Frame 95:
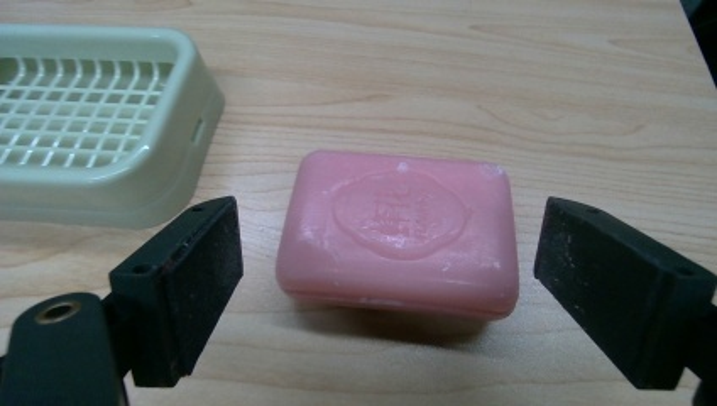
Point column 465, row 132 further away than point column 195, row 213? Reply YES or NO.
YES
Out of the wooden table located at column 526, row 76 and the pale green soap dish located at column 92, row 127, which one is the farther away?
Probably the wooden table.
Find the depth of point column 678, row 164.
Looks like 163 millimeters.
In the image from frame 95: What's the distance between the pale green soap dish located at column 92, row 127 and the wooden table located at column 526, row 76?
Around 211 millimeters, point to point.
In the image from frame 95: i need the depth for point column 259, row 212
155 millimeters from the camera.
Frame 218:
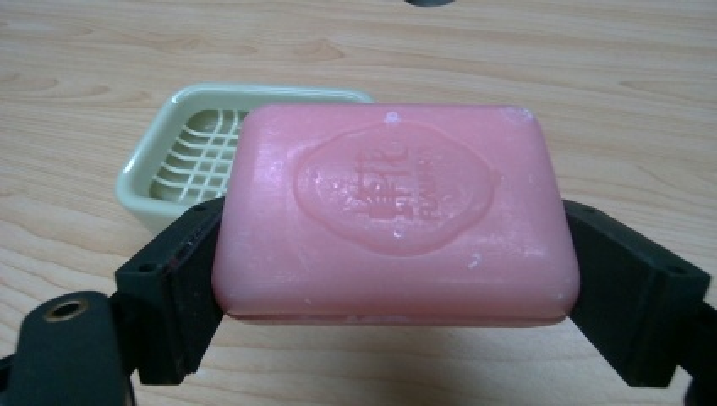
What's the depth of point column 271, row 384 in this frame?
Its depth is about 150 millimeters.
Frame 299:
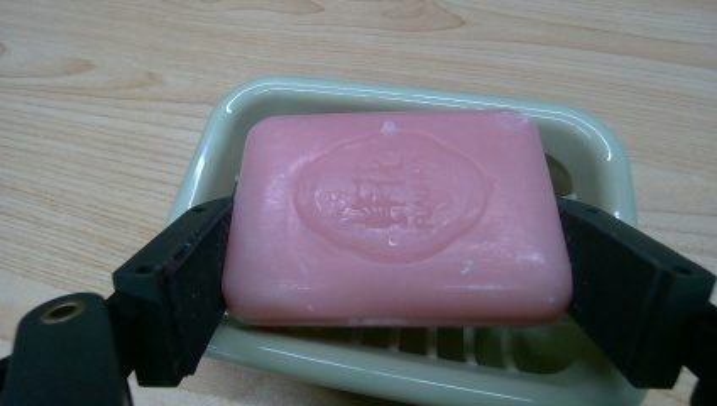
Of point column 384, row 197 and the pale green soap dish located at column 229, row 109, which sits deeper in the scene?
Farther: the pale green soap dish located at column 229, row 109
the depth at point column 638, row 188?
Somewhere near 130 millimeters.
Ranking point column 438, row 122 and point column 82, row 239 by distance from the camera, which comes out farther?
That would be point column 82, row 239.
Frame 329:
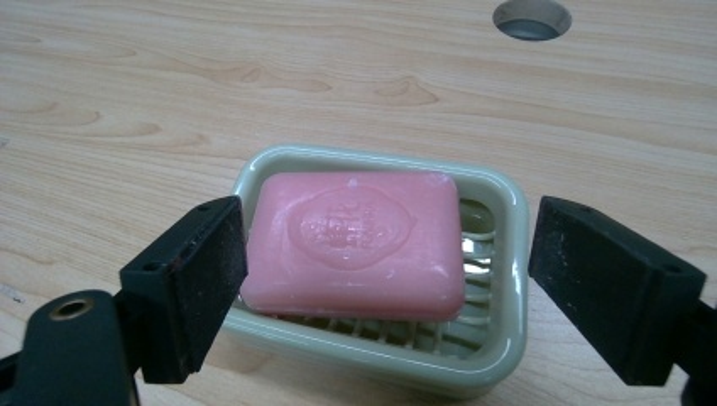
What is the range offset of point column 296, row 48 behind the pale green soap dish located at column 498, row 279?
Around 129 millimeters, I think.
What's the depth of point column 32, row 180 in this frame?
Estimated at 220 millimeters.
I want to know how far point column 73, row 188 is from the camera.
Approximately 213 millimeters.
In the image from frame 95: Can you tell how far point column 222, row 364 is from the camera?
Its depth is about 126 millimeters.
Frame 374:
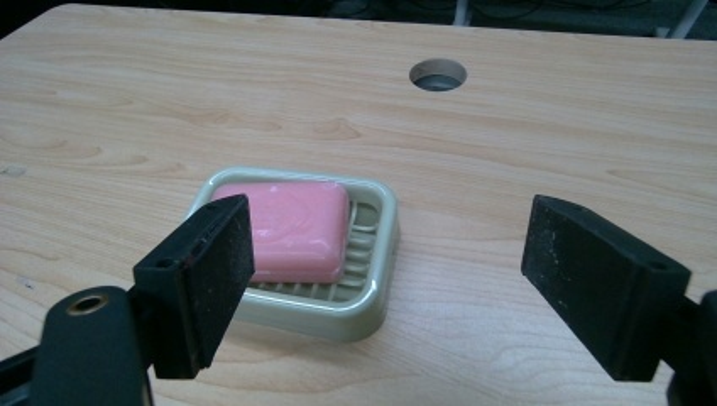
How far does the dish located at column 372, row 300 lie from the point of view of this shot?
I'd estimate 174 millimeters.
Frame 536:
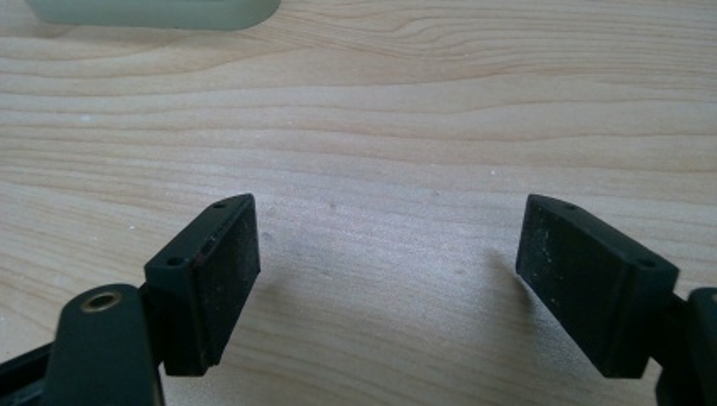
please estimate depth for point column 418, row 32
It's roughly 157 millimeters from the lens.
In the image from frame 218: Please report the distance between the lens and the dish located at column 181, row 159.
199 millimeters.
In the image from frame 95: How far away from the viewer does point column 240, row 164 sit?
It's about 167 millimeters away.
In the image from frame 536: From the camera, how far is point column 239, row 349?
Looks like 100 millimeters.
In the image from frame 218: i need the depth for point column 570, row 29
About 246 millimeters from the camera.
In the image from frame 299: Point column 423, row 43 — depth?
Point column 423, row 43 sits about 164 millimeters away.
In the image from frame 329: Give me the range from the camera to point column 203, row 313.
Roughly 73 millimeters.
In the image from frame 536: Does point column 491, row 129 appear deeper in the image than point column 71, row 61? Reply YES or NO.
NO
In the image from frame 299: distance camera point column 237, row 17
Estimated at 178 millimeters.
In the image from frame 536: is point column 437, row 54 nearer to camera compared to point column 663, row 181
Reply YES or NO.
NO
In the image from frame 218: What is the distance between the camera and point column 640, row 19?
Close to 244 millimeters.
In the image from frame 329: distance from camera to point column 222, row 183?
About 203 millimeters.
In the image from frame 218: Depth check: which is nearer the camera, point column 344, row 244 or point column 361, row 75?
Point column 344, row 244, by the look of it.
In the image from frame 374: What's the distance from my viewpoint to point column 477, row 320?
The depth is 193 millimeters.
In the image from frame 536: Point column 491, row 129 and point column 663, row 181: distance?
roughly 57 millimeters
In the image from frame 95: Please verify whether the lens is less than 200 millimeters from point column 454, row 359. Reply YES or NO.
YES
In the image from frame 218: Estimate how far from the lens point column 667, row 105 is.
Its depth is about 204 millimeters.
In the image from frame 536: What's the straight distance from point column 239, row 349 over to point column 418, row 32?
The distance is about 139 millimeters.
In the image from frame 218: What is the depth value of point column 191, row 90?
Roughly 205 millimeters.
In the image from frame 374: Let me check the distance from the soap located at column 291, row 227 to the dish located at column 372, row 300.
That's roughly 54 millimeters.
